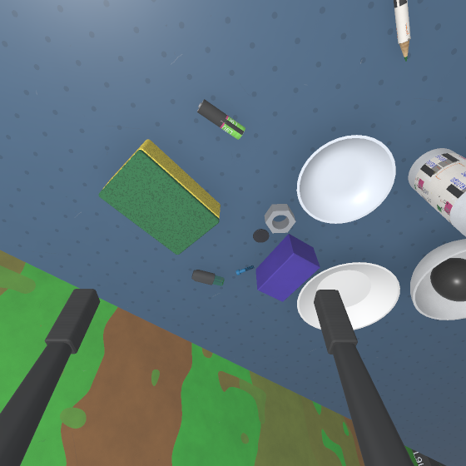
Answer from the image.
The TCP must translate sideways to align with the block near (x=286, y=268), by 7.9cm right.
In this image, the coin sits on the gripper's right.
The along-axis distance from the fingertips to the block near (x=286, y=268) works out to 18.5cm.
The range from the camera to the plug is 42.2cm.
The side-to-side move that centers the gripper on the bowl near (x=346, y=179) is 14.3cm right.
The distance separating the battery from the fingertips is 21.9cm.
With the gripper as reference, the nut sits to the right.
